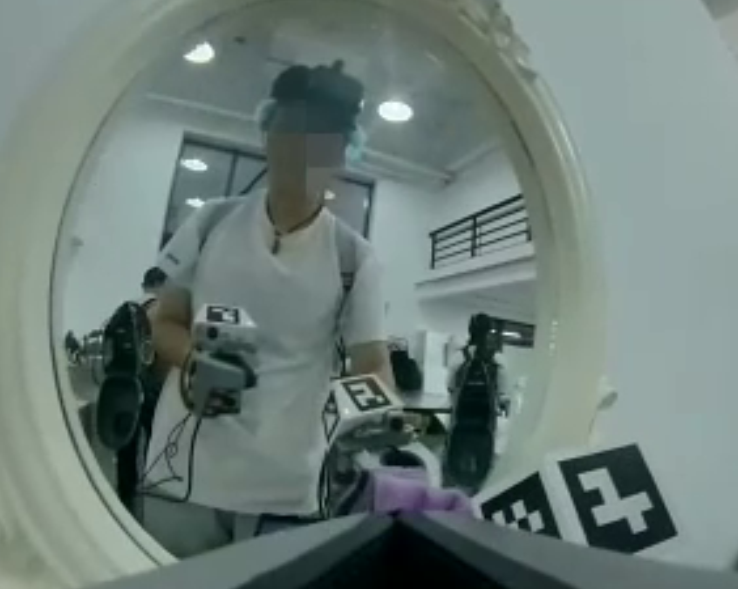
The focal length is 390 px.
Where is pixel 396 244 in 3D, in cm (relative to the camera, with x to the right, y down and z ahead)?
(48.6, -88.8, 697.3)

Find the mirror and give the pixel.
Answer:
[297, 289]

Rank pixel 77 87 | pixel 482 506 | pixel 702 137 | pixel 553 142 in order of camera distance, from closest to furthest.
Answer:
pixel 482 506
pixel 77 87
pixel 553 142
pixel 702 137

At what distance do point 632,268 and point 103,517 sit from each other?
590 millimetres

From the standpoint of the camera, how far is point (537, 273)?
420 millimetres

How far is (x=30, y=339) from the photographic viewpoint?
211mm

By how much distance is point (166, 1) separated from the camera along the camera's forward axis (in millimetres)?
247

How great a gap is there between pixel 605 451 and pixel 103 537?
31.6cm

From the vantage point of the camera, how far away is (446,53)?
394 millimetres

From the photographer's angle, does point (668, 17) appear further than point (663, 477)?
Yes

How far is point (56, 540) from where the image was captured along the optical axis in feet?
0.637

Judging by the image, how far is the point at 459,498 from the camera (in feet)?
0.966

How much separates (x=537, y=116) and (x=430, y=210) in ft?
22.864

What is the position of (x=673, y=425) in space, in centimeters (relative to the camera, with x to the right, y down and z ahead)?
(44.7, 18.6, 47.0)

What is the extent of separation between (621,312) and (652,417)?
164 millimetres

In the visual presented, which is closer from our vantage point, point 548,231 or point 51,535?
point 51,535

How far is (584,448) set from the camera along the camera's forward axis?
0.548 ft

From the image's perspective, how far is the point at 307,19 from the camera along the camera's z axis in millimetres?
345
